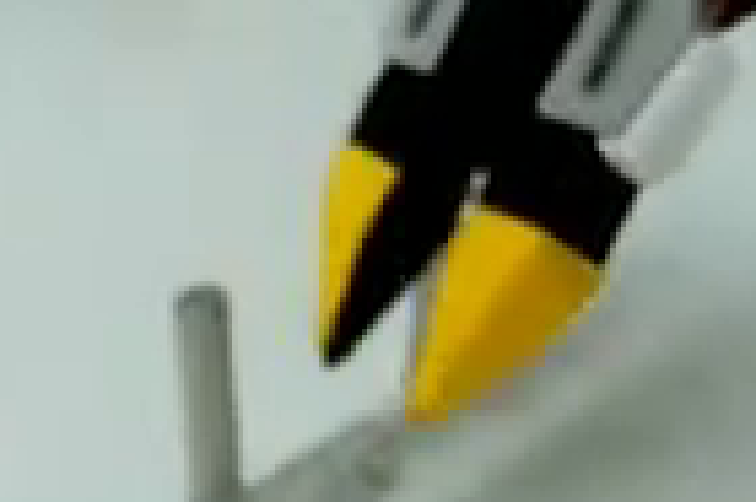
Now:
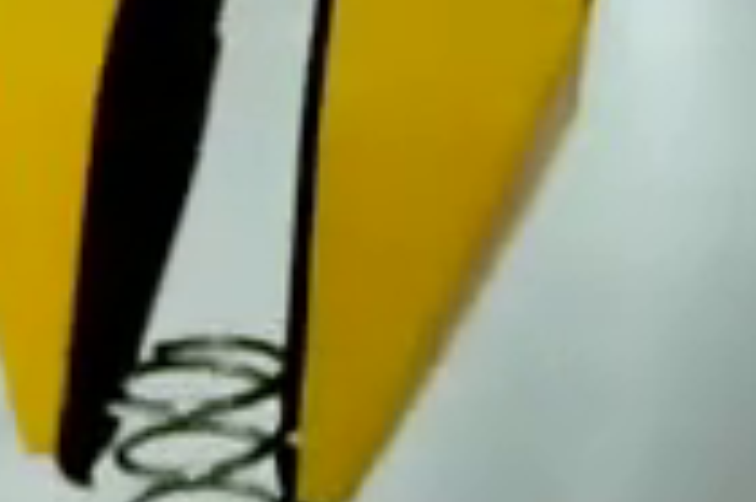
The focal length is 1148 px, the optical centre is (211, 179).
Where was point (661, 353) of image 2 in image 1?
out of view
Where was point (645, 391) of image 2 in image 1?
out of view
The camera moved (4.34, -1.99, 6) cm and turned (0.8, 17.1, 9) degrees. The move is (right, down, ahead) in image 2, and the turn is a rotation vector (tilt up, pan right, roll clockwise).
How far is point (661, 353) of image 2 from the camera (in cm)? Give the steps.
In image 1: out of view, so can't triangulate
Depth ≈ 27.8 cm
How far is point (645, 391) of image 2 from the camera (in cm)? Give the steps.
In image 1: out of view, so can't triangulate
Depth ≈ 26.4 cm
